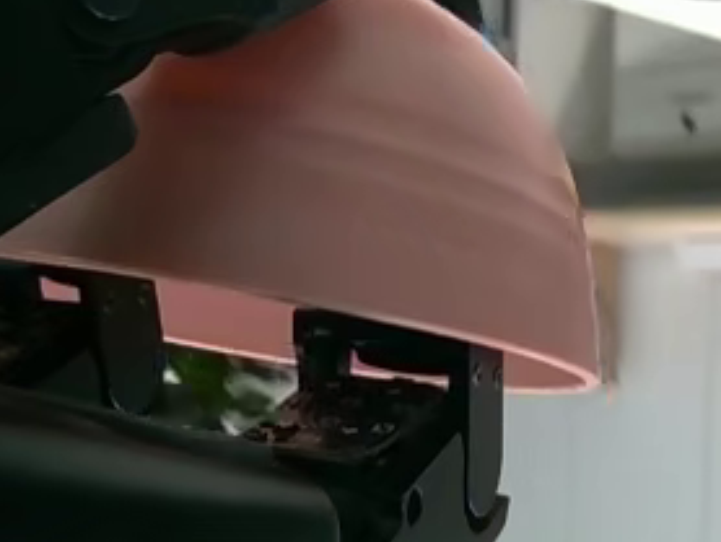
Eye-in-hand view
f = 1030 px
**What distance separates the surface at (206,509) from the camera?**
0.3ft

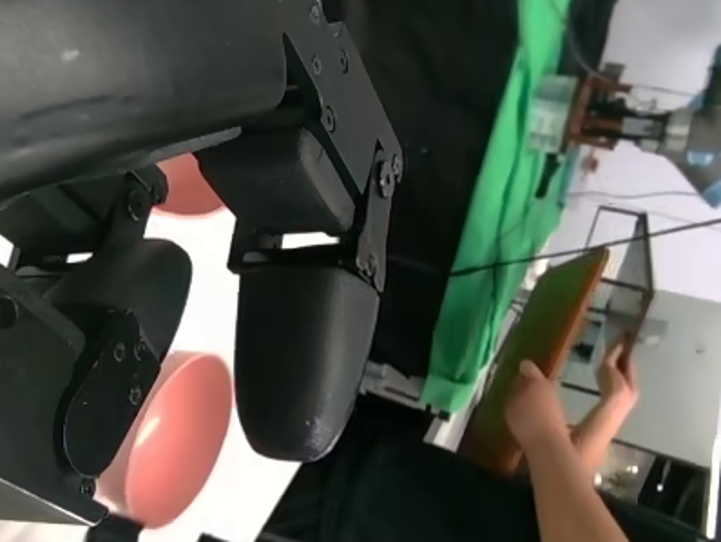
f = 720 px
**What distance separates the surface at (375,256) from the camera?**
0.4ft

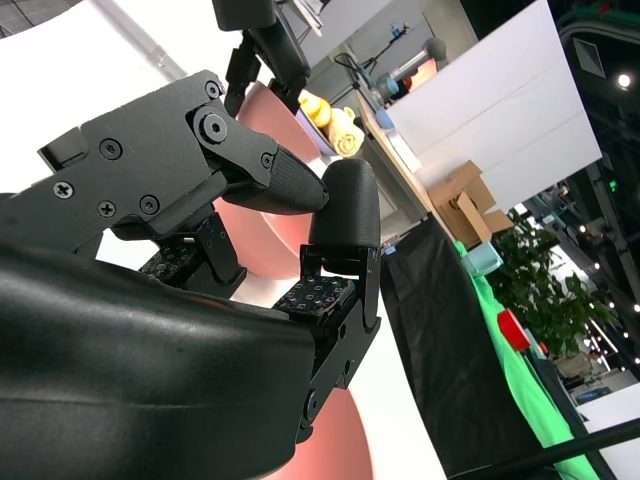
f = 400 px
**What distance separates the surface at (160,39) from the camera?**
1.6ft

